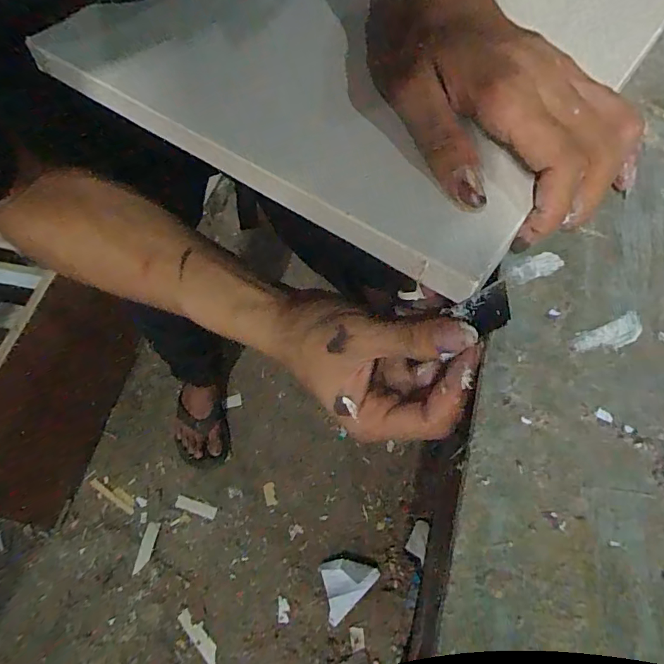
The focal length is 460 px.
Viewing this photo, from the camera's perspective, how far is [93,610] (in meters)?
0.766

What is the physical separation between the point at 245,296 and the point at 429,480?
0.752 meters

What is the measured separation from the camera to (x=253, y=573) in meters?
0.846

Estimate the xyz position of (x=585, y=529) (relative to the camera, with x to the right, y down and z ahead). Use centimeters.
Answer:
(9.1, 7.1, 16.4)

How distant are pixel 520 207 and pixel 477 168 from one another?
28 millimetres

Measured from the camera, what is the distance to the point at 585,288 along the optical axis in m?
0.216

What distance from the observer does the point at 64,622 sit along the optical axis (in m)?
0.747

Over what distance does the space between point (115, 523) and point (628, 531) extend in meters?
0.928

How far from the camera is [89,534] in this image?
0.844 m

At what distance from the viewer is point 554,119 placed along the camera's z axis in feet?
0.650

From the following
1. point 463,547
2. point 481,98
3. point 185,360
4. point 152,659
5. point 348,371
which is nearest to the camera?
point 463,547

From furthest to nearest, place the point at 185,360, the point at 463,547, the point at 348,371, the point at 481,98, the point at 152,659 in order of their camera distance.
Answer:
the point at 185,360
the point at 152,659
the point at 348,371
the point at 481,98
the point at 463,547

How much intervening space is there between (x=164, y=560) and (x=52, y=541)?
19.5 cm

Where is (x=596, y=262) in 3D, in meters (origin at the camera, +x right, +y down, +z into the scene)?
(0.129, -0.034, 0.224)

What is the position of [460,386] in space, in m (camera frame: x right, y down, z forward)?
(0.059, 0.025, 0.210)

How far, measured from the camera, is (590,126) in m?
0.198

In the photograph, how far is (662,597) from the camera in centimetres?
15.5

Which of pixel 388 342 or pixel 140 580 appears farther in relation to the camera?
pixel 140 580

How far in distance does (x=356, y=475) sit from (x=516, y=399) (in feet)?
2.603

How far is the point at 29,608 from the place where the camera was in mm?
737

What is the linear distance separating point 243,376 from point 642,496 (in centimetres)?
92.1

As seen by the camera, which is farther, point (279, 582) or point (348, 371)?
point (279, 582)

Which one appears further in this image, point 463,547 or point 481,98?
point 481,98
